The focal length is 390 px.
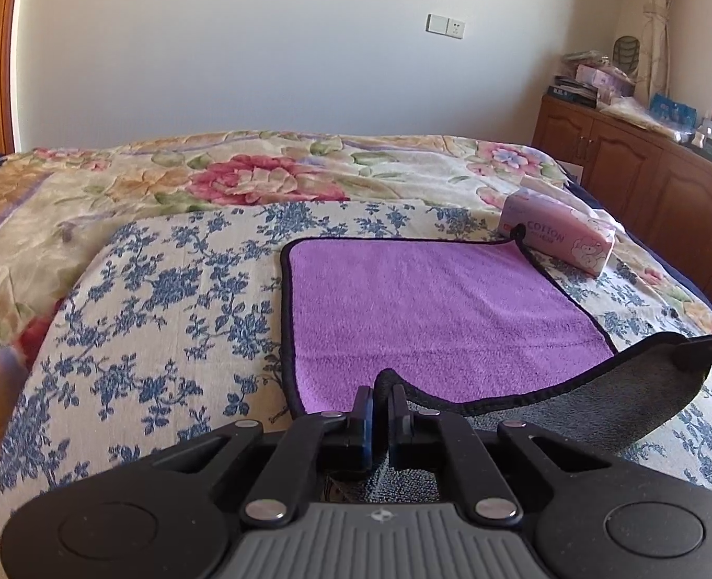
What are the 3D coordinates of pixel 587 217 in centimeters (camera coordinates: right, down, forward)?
(28.9, -9.3, 42.2)

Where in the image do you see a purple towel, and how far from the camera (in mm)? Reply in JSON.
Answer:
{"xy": [432, 309], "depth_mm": 332}

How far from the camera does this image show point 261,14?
4.097ft

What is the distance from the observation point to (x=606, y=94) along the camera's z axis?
4.321 ft

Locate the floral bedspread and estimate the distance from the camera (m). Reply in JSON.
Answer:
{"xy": [170, 283], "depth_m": 0.334}

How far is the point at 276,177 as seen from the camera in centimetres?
66.9

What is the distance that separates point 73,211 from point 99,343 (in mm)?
373

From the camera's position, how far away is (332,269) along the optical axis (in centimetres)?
37.2

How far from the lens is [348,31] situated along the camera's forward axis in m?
1.362

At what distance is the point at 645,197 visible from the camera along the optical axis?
1136mm

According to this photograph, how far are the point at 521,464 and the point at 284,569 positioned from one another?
55 mm

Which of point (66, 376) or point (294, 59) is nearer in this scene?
point (66, 376)

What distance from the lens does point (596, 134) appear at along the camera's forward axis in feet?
4.395

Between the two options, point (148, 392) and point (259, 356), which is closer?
point (148, 392)

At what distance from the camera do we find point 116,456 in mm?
180

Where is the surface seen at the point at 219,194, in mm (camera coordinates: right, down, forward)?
(-219, -152, 584)

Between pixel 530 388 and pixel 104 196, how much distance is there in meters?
0.670

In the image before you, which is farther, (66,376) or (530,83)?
(530,83)

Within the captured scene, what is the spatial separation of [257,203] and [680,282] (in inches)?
30.50
